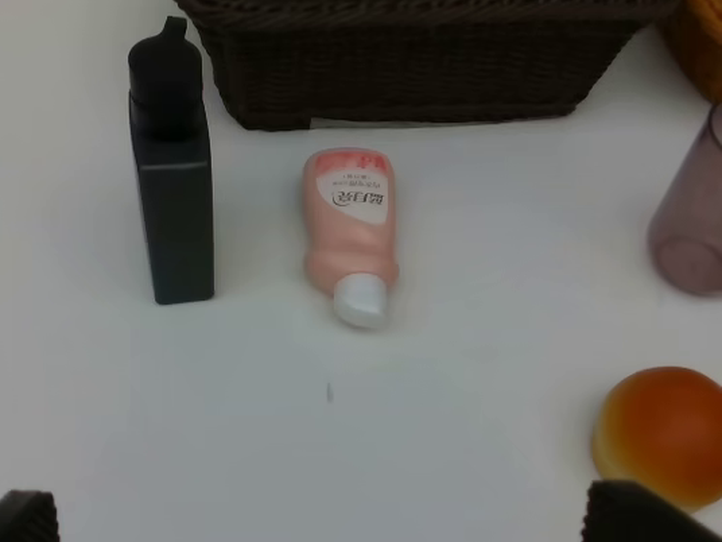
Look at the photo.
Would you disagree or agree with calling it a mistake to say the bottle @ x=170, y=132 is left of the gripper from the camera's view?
disagree
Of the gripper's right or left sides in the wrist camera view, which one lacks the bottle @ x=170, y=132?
right
